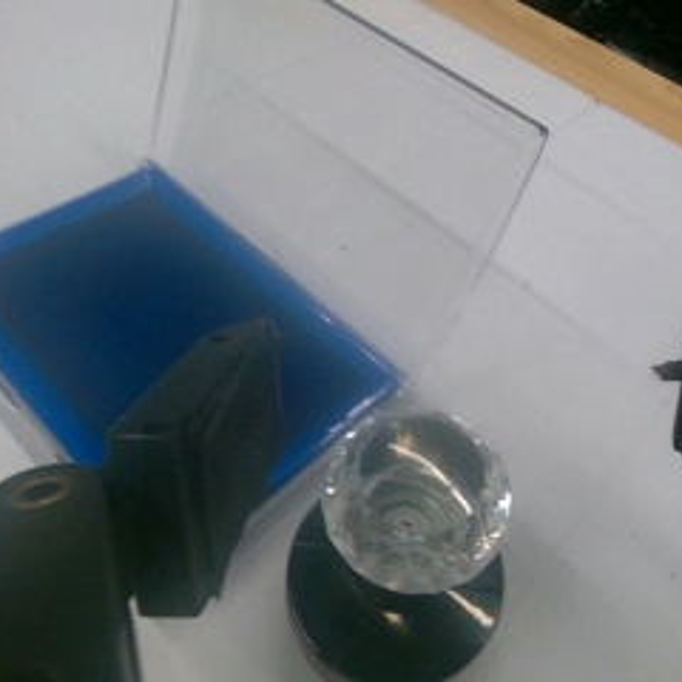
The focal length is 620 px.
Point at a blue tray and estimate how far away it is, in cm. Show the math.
Position in the image: (83, 296)
Opposite edges: (47, 428), (248, 243)
Span in the image = sqrt((248 - 47)^2 + (428 - 243)^2) = 273 px
Real span: about 8.5 cm
Distance from the camera = focal length * real span / span in the image = 620 * 8.5 / 273 = 19.3 cm
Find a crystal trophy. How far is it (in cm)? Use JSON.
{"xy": [396, 561], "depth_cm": 11.0}
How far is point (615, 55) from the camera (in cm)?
41.3
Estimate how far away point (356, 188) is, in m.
0.209
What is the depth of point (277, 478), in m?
0.166
